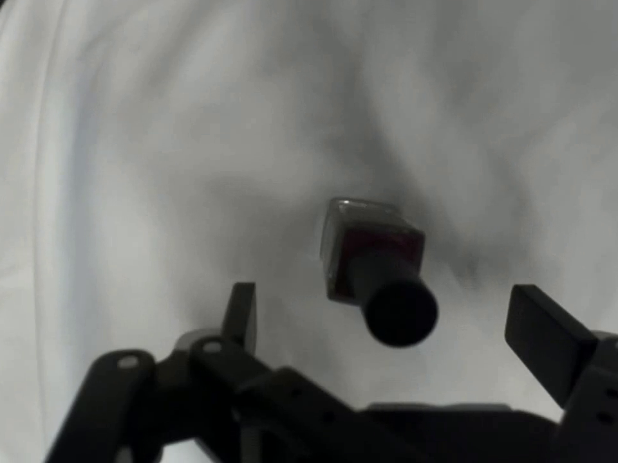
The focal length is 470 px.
What depth does the camera see the dark red nail polish bottle @ <376, 238> at? (in cm)
13.8 cm
Determine whether the point at <407, 168> is positioned at a distance of less than 9 cm from the camera.
No
What's the camera's distance to the point at <253, 121>? (in cm)
17.4 cm
Quick one: depth of the point at <179, 245>? (in cm)
18.4 cm
Estimate the distance that separates the dark red nail polish bottle @ <376, 238> and the point at <407, 168>. (in cm)
5.2 cm
How far is the point at <96, 267> from me, looking through this camera? (in cm)
18.2 cm
Is the gap between the camera and the point at <399, 44> smaller than 30 cm?
Yes
So how far away from us is the point at <295, 334> in this picture? (in cm)
19.4 cm
